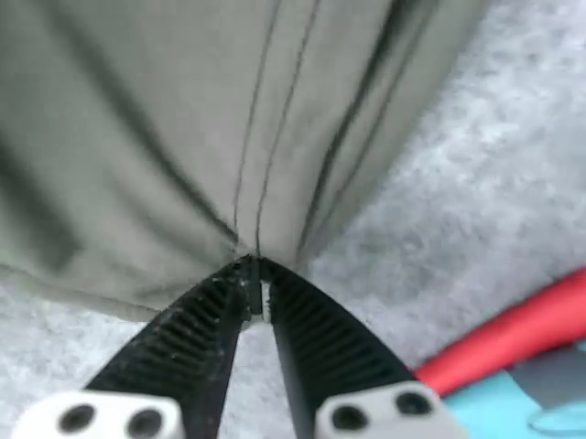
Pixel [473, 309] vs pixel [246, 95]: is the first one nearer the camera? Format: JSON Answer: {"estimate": false}
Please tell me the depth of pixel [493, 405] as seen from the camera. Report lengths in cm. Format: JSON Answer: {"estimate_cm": 13.2}
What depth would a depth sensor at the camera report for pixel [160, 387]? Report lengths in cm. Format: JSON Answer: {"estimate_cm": 8.2}
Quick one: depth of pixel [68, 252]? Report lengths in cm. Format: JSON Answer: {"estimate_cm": 14.4}
